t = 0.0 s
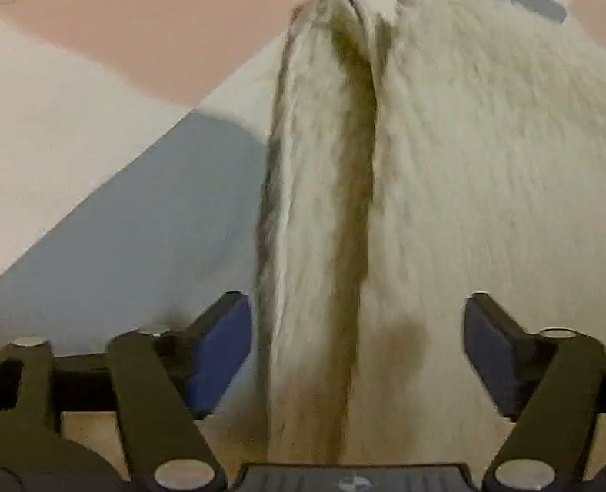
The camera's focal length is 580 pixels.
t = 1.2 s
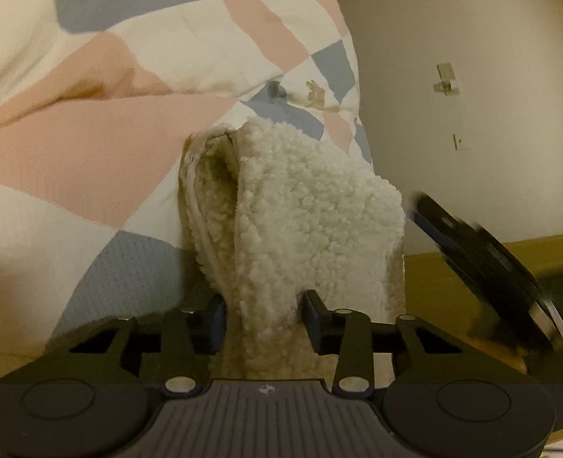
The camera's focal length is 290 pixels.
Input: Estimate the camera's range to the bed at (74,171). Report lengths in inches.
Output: about 3.8 inches
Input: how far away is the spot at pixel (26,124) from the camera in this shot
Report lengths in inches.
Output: about 2.9 inches
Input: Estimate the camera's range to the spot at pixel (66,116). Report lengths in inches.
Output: about 3.6 inches
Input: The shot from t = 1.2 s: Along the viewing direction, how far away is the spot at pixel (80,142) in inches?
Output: about 3.9 inches
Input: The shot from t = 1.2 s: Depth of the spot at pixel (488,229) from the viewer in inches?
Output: about 54.0 inches
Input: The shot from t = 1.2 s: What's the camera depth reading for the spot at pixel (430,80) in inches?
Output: about 51.2 inches
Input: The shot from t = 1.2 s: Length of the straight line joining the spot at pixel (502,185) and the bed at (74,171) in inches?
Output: about 69.8 inches
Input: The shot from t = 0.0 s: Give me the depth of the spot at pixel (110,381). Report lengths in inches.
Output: about 3.7 inches
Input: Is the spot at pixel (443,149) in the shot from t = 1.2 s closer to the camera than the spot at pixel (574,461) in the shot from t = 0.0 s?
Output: no
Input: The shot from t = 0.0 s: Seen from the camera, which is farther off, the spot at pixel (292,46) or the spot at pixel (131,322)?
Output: the spot at pixel (292,46)
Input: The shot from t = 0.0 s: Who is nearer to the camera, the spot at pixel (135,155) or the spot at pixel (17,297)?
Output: the spot at pixel (17,297)
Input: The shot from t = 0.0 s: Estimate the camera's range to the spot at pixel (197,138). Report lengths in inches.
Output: about 8.6 inches
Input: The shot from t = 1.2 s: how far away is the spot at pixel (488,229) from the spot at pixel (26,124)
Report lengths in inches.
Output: about 71.4 inches
